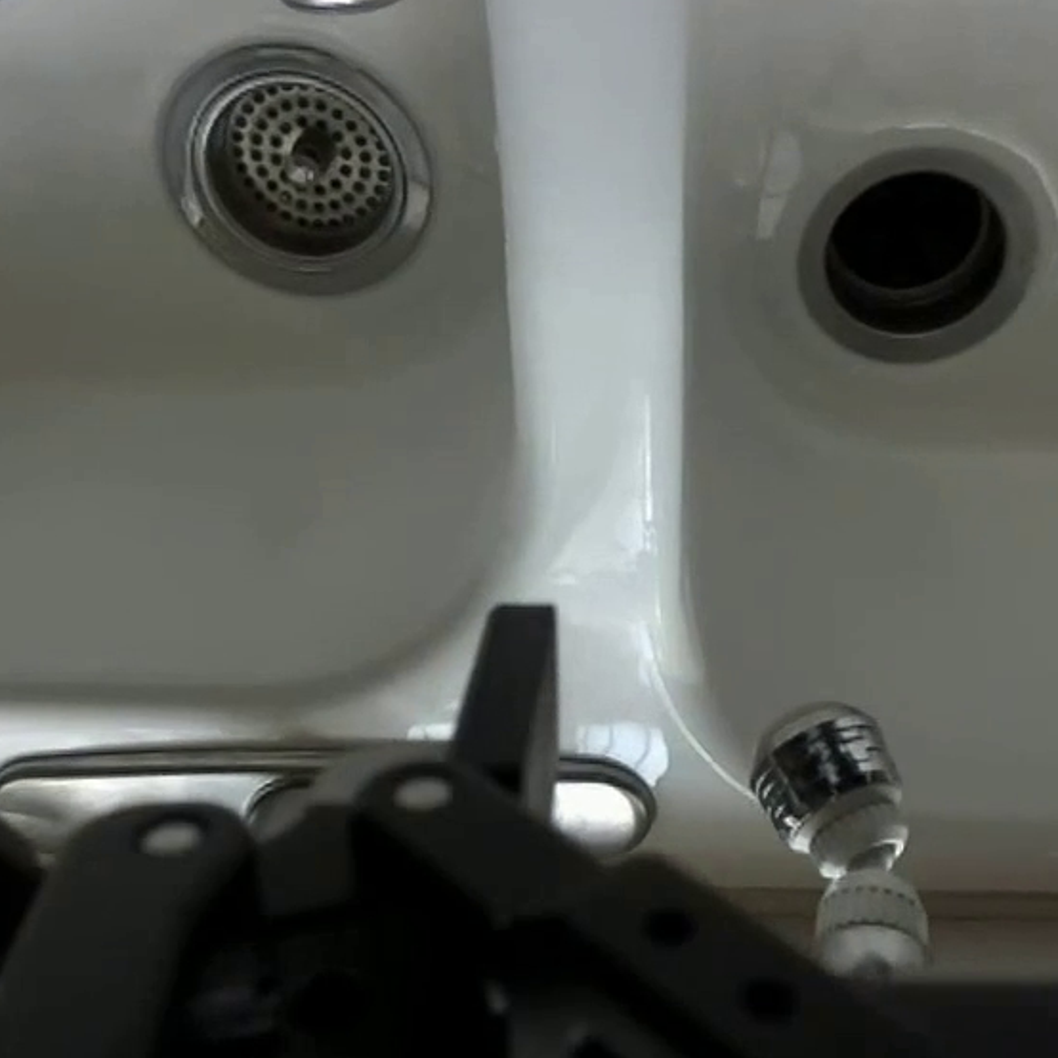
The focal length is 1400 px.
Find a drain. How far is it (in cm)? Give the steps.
Position in the image: (291, 146)
Edges: (165, 169), (426, 169)
Apparent span = 426 − 165 = 261 px
Actual span ≈ 11.2 cm
Distance = focal length × actual span ÷ apparent span = 1400 × 11.2 ÷ 261 = 60.1 cm
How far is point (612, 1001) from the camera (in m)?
0.086
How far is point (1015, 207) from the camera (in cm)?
66.6
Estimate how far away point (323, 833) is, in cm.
11.6
